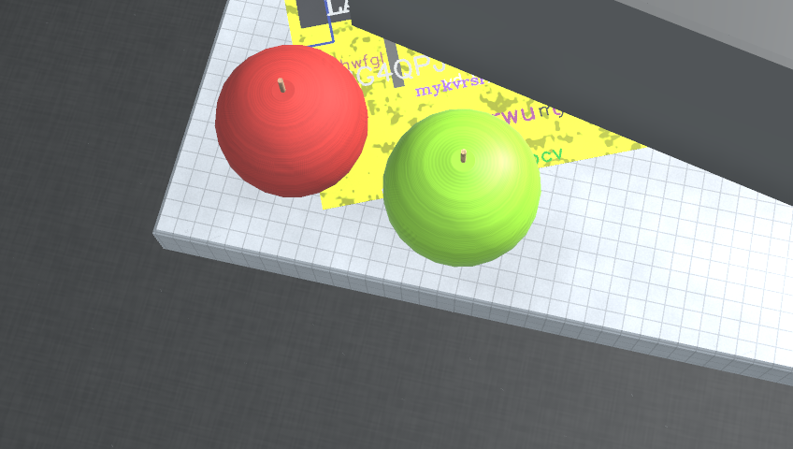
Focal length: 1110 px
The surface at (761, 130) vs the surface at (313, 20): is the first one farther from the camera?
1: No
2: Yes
1
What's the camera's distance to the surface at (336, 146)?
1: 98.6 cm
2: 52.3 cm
2
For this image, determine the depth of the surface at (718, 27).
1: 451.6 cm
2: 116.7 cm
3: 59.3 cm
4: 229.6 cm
3
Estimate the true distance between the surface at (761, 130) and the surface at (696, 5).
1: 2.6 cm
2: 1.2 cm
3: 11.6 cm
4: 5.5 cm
3
